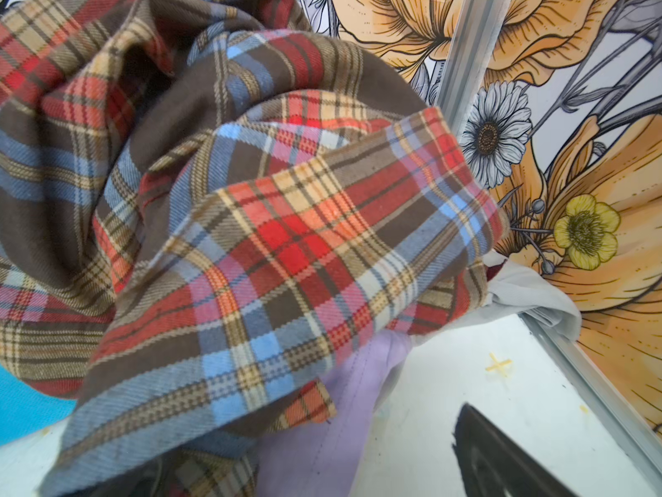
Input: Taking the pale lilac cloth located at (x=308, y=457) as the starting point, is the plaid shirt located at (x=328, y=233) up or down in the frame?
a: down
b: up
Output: b
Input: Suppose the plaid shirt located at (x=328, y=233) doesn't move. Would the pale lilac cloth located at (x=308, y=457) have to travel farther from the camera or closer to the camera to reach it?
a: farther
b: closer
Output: b
